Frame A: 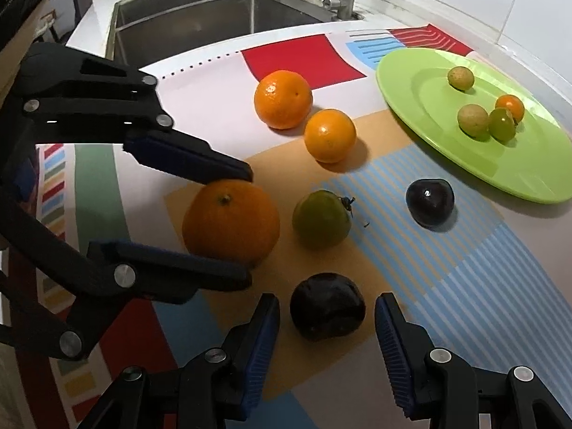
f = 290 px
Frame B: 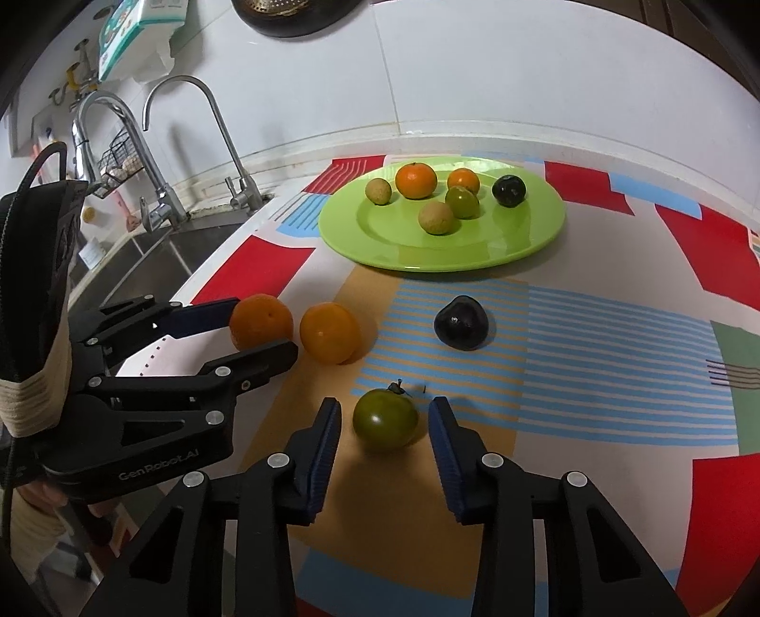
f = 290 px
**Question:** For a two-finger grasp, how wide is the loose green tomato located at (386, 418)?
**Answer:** 2.8 centimeters

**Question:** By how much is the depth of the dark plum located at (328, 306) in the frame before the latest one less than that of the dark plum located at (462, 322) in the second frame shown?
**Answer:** 3.2 centimeters

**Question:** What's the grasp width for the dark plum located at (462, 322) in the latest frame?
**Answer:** 2.7 centimeters

